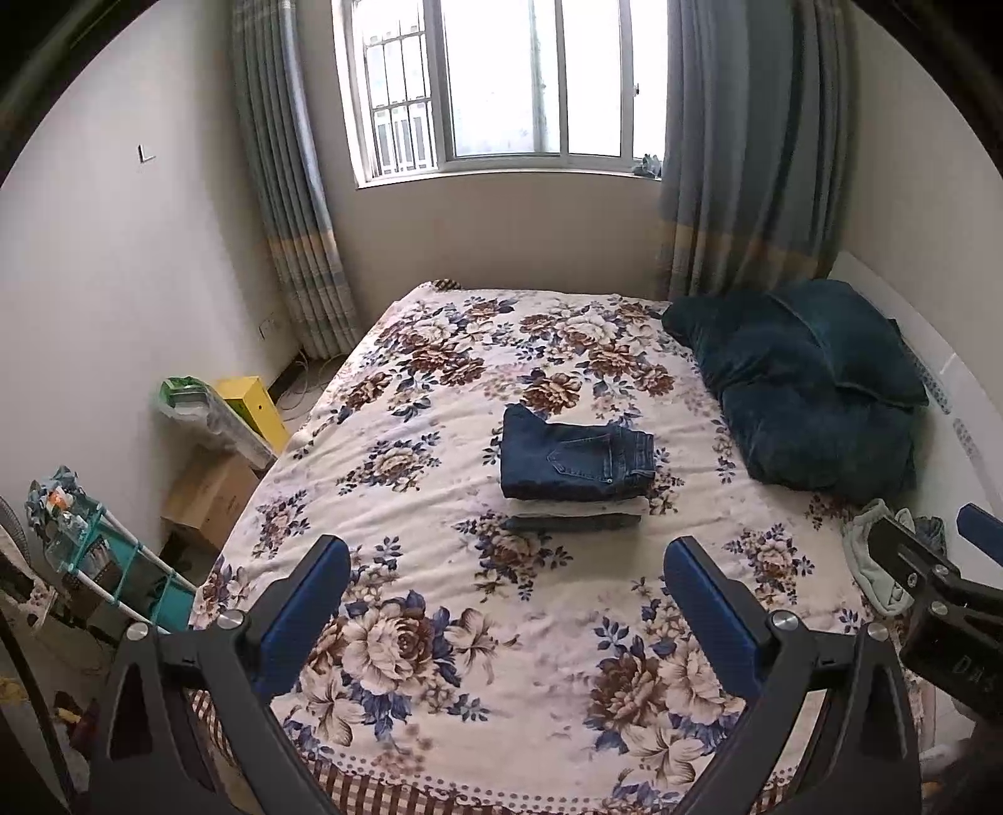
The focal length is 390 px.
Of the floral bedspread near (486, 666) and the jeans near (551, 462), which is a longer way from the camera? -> The jeans
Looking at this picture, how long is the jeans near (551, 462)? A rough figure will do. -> 29 centimetres
